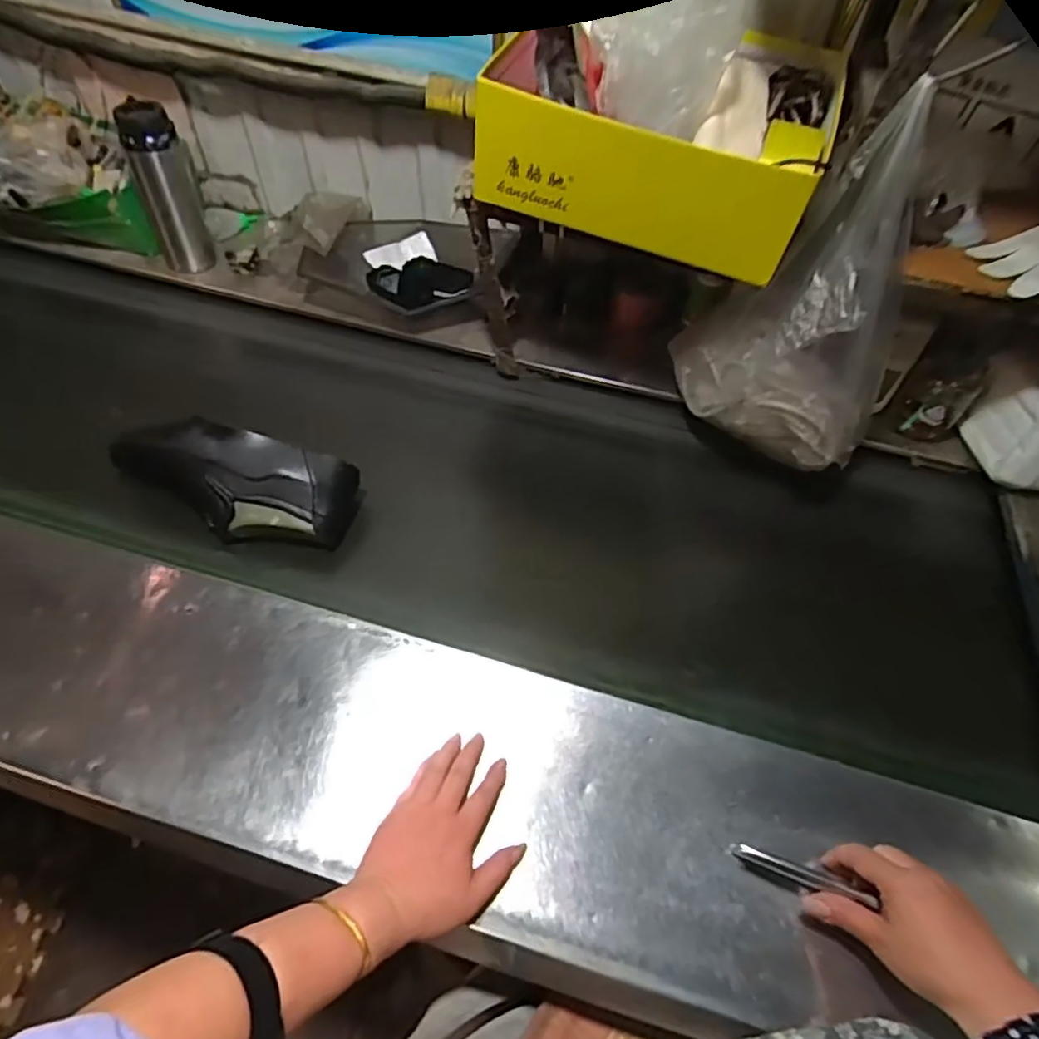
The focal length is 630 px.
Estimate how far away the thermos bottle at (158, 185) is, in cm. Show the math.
Edge pixels: (137, 98), (197, 273)
Physical span ≈ 28.0 cm
Span in pixels = √((197 − 137)² + (273 − 98)²) = 185 px
Depth = focal length × physical span ÷ span in pixels = 630 × 28.0 ÷ 185 = 95.4 cm
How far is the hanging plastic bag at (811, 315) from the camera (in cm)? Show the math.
Edge pixels: (934, 94), (673, 373)
Physical span ≈ 40.4 cm
Span in pixels = √((934 − 673)² + (373 − 94)²) = 382 px
Depth = focal length × physical span ÷ span in pixels = 630 × 40.4 ÷ 382 = 66.6 cm
